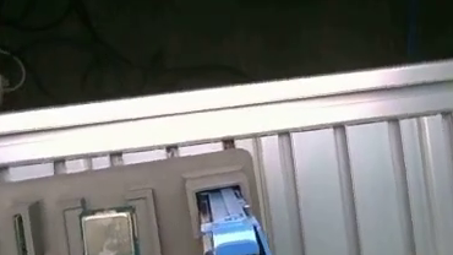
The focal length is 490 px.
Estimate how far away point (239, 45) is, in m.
1.156
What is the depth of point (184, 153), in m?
0.336
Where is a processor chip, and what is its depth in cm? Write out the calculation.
Position in the image: (108, 228)
Edge pixels: (83, 239), (135, 234)
Apparent size = sqrt((135 - 83)^2 + (239 - 234)^2) = 52 px
True size ≈ 3.4 cm
Distance from the camera = focal length * true size / apparent size = 490 * 3.4 / 52 = 32.0 cm
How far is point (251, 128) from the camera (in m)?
0.339
